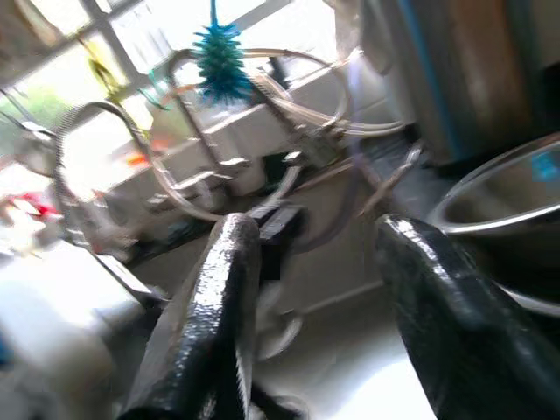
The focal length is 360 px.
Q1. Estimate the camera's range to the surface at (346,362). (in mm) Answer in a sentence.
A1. The camera sees the surface at (346,362) at a depth of 497 millimeters.

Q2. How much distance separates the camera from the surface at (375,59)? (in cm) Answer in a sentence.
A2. The surface at (375,59) has a depth from the camera of 40.9 centimeters.

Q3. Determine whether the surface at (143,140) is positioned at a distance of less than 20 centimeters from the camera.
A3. No

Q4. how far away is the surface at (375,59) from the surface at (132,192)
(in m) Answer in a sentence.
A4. The Euclidean distance from the surface at (132,192) to the surface at (375,59) measures 0.456 meters.

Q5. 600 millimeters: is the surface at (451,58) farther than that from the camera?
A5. No

